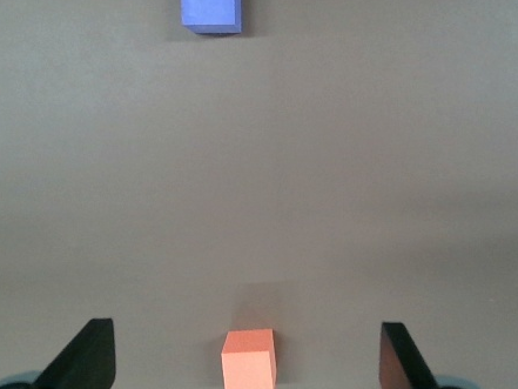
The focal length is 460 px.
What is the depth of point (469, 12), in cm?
55.2
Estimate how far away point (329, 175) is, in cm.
58.4
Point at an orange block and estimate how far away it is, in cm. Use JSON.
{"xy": [248, 354], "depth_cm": 56.3}
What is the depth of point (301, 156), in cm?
58.2
